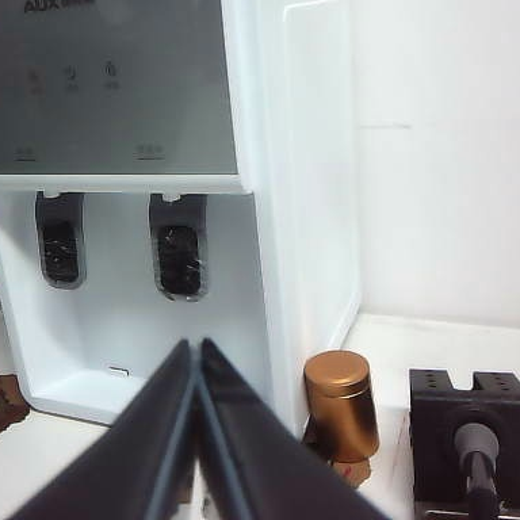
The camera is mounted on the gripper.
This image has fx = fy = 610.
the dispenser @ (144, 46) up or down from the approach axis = Down.
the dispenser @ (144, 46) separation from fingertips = 29.9cm.
